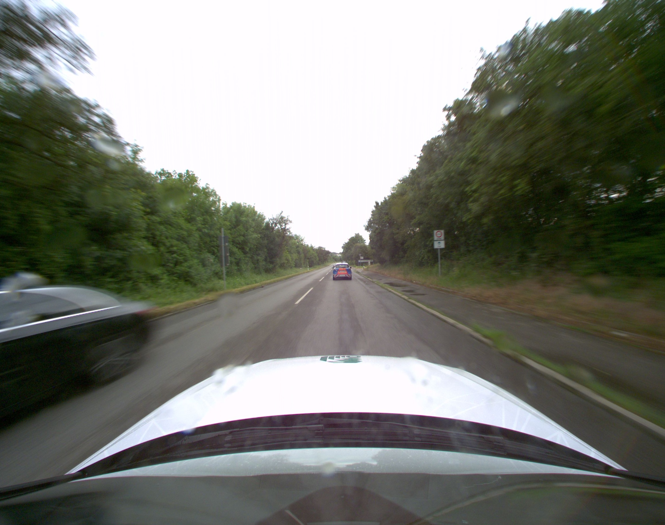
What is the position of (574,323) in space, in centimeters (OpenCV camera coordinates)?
(477, 124, 501)

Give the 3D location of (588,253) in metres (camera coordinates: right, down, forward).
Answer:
(7.02, -0.20, 6.95)

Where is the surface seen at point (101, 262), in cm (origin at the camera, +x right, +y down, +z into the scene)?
(-1082, 8, 1145)

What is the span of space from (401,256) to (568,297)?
21.2 m

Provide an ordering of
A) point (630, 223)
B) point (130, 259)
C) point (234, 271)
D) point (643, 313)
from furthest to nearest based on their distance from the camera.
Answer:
point (234, 271) → point (130, 259) → point (630, 223) → point (643, 313)

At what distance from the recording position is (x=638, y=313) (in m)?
4.31

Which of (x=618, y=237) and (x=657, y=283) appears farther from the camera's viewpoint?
(x=618, y=237)

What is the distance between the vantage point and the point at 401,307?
827 cm

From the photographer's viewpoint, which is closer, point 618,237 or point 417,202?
point 618,237

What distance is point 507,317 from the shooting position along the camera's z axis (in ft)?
20.1

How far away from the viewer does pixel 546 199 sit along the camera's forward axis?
835cm

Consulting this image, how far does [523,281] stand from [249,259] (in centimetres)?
2711

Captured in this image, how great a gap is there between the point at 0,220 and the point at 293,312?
983 cm

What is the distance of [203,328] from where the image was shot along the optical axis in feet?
20.7

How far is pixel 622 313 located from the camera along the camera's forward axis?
463cm

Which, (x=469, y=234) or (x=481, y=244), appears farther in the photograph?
(x=469, y=234)

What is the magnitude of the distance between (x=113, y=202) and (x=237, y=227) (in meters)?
16.5

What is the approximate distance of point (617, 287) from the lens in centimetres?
572

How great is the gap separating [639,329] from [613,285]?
2.03 metres

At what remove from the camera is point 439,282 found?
12.9 metres

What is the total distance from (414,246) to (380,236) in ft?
23.2

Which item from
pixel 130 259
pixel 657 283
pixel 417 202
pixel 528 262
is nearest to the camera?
pixel 657 283

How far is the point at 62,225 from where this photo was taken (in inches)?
371
